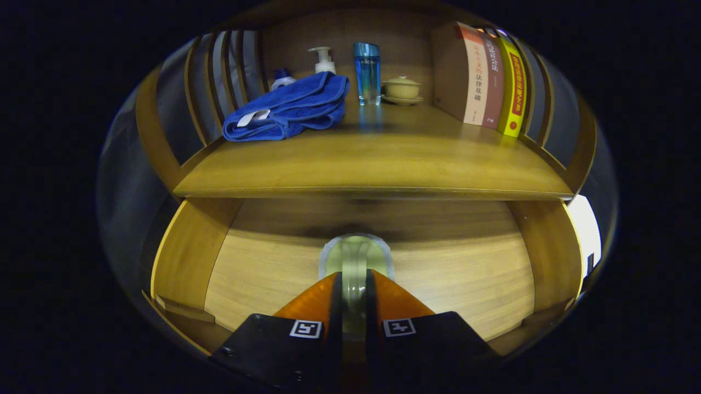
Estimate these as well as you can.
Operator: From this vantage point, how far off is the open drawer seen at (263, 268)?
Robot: It's 19.9 cm away.
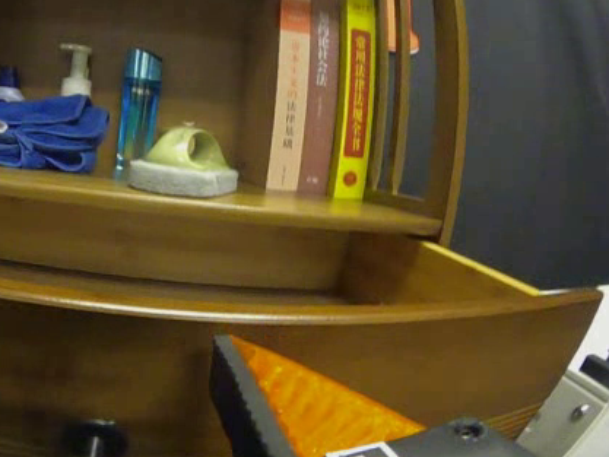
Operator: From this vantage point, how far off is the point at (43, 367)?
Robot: It's 14.6 cm away.
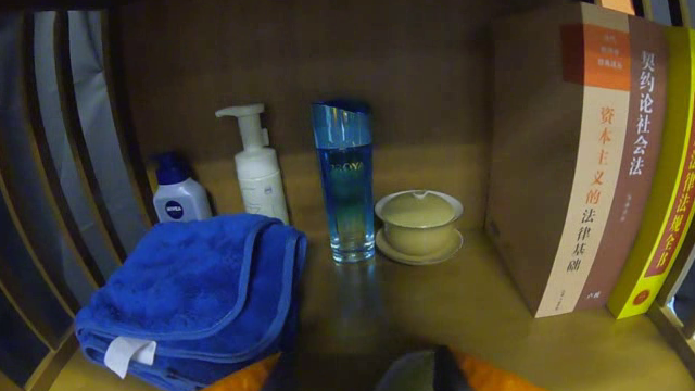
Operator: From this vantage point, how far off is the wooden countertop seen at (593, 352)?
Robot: It's 20.5 cm away.
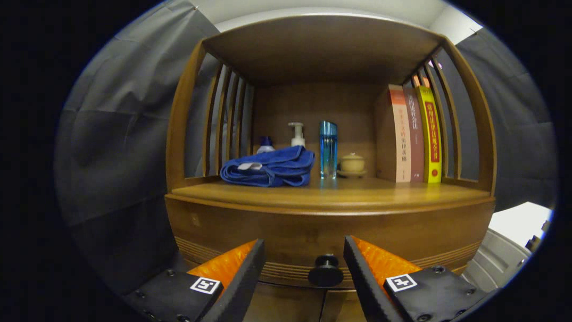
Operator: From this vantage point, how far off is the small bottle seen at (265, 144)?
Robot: It's 55.9 cm away.
